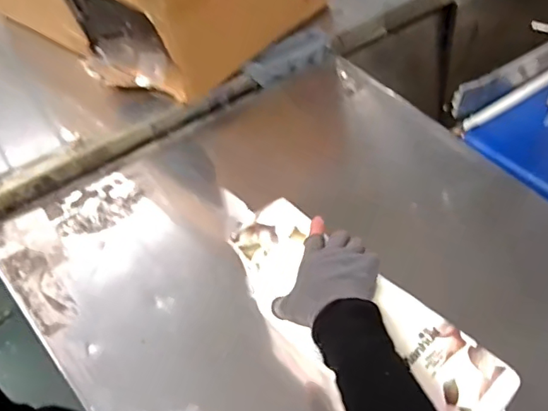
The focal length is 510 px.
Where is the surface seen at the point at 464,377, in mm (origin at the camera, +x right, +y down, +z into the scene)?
(186, 169, 456)

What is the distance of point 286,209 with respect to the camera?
25.07 inches

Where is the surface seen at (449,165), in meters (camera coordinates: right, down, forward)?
(0.287, -0.068, 0.809)

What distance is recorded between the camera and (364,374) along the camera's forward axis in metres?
0.400

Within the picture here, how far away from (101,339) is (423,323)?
1.496 feet

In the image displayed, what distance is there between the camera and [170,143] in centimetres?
101.8

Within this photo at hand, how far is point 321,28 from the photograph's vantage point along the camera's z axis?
111.2 centimetres

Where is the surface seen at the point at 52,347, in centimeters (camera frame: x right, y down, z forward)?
(-29.0, 19.8, 75.5)

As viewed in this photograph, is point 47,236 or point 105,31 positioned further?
point 105,31

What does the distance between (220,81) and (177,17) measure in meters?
0.152

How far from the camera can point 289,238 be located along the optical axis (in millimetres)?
610

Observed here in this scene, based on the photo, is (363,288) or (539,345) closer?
(363,288)

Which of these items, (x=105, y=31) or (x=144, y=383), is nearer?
(x=144, y=383)

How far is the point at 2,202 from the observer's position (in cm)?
92.6

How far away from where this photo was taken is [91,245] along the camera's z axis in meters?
0.852

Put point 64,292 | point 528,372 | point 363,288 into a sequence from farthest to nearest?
point 64,292 > point 528,372 > point 363,288

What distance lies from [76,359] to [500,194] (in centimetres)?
65.3

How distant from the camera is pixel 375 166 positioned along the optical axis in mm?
864

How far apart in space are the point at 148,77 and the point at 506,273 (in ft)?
2.396

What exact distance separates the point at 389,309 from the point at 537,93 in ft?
2.214

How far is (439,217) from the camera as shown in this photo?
79.5 centimetres

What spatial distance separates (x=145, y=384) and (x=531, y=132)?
77.0 cm

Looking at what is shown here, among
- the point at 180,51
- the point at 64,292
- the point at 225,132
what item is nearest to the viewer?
the point at 64,292
